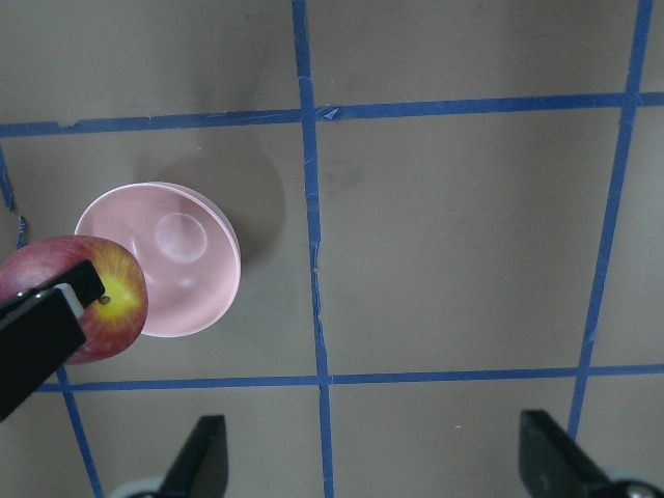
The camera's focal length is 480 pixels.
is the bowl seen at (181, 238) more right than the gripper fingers Nope.
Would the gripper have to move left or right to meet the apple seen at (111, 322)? Left.
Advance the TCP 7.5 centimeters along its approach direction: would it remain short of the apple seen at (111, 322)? Yep.
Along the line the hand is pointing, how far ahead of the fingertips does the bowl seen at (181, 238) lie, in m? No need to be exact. 0.24 meters.
